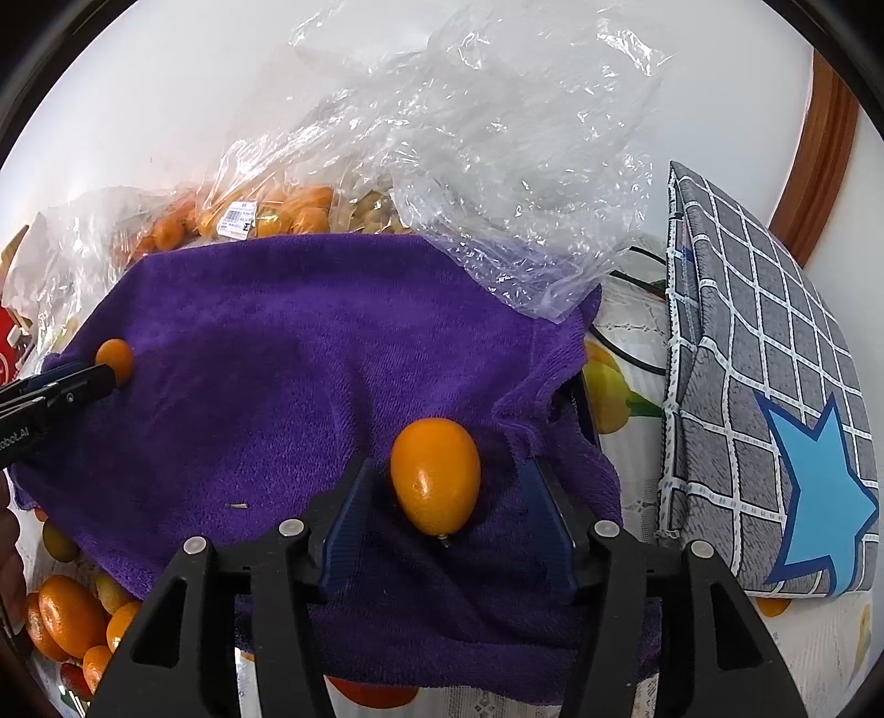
the egg-shaped orange fruit near (434,457) measured width: 3.0 cm.
the egg-shaped orange fruit near (434,457) compared to the cloth near (283,355), nearer: The egg-shaped orange fruit.
